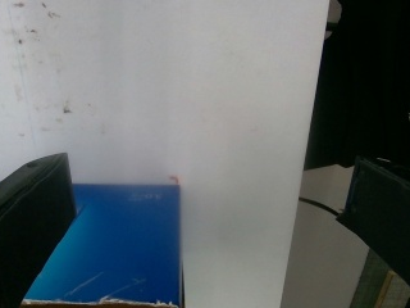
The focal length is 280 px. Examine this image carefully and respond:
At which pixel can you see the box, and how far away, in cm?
(120, 250), 20.5 cm

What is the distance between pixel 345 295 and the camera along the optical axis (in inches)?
51.38

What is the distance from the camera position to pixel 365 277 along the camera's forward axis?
4.189 ft

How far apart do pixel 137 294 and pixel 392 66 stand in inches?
15.85

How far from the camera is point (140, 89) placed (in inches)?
10.92

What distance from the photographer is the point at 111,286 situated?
17.2 centimetres

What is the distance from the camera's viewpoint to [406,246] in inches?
3.02

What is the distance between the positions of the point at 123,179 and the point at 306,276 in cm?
119.0

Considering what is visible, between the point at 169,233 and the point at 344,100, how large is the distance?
1.089ft

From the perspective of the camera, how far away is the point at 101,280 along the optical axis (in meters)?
0.177

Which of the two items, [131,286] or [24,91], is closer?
[131,286]

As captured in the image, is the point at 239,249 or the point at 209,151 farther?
the point at 239,249

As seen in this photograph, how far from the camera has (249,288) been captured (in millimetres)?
377

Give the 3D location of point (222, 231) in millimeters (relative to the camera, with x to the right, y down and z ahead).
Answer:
(20, 95, 343)

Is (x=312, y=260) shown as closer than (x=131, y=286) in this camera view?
No

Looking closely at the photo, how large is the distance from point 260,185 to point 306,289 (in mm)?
1165

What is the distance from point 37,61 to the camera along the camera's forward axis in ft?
0.849

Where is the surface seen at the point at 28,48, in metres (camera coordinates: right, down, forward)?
(-0.170, -0.102, 0.254)
